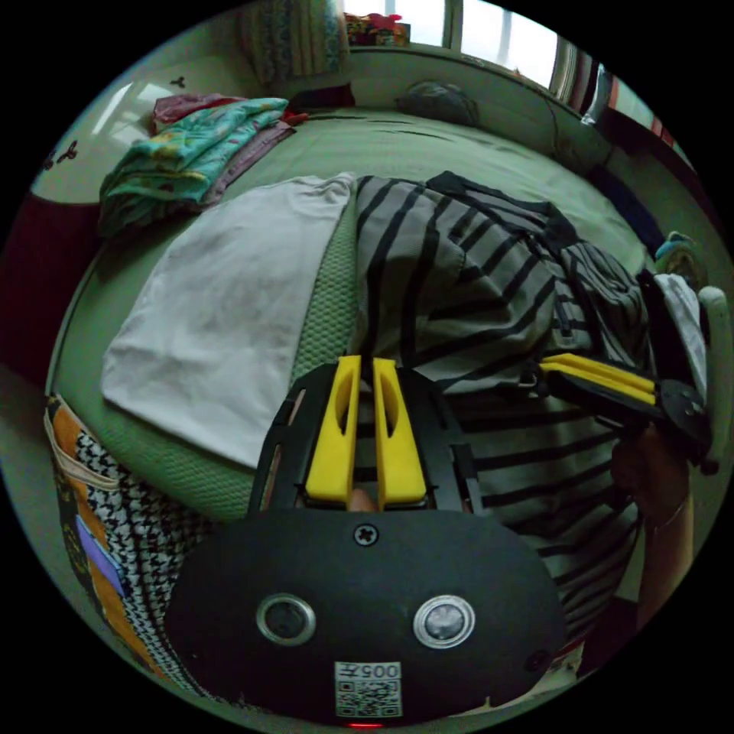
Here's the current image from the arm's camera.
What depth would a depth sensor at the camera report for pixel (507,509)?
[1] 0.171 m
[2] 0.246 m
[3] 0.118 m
[1]
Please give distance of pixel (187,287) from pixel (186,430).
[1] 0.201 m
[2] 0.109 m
[1]
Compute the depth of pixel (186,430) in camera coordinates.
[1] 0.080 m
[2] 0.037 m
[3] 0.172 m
[3]
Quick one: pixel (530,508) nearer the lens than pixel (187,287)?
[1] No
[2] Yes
[2]
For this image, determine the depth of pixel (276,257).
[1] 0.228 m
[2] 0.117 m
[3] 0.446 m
[1]
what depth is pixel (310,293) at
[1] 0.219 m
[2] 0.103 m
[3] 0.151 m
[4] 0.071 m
[1]
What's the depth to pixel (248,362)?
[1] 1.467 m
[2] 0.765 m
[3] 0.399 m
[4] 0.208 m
[4]
